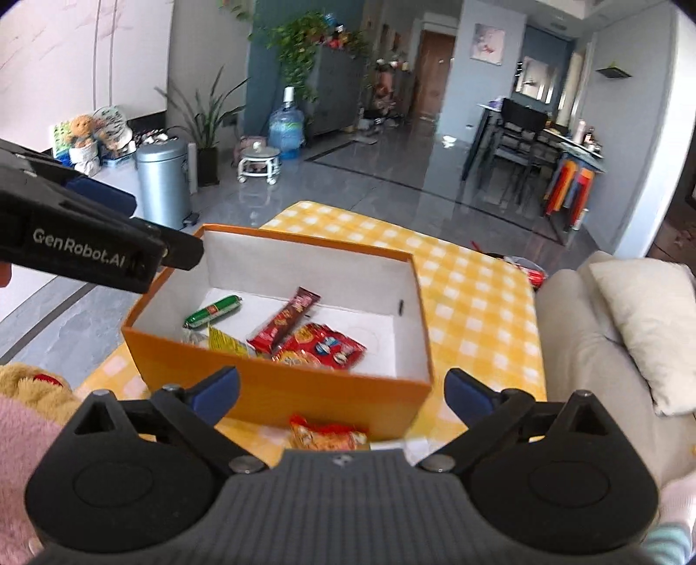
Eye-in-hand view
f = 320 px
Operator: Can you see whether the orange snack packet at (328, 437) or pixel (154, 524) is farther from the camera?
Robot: orange snack packet at (328, 437)
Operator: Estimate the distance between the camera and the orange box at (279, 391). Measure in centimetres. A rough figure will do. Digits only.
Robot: 28
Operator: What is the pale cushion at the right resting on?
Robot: It's resting on the beige sofa.
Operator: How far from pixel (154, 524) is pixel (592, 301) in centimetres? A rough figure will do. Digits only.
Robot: 91
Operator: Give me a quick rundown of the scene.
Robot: It's a home interior with a shiny grey tiled floor, a beige sofa on the right and a tall table with a dark chair further back. In front, a table with a checked cloth holds an open box of packaged snacks. Black gripper parts show at the left and bottom of the view.
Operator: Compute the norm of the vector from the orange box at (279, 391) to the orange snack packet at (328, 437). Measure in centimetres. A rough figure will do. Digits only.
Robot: 6
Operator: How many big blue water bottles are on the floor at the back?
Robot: There is one.
